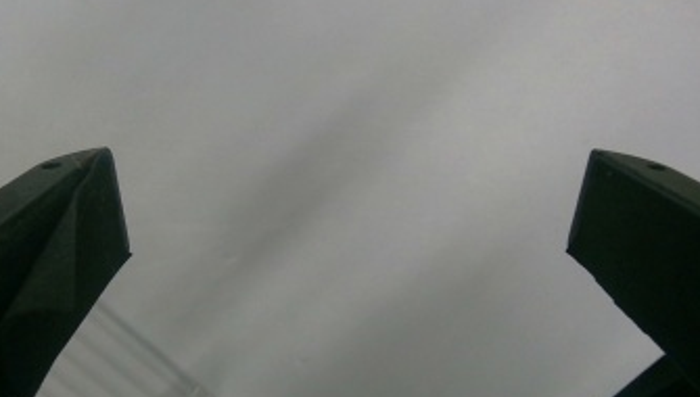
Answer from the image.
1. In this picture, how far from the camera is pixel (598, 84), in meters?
About 0.185 meters.
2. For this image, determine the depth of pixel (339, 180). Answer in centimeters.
About 18.2 centimeters.
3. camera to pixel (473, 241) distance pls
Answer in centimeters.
About 19.2 centimeters.
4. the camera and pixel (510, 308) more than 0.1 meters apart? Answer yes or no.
Yes.
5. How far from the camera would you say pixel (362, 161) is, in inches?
About 7.2 inches.
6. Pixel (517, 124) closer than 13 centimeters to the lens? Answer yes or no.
No.
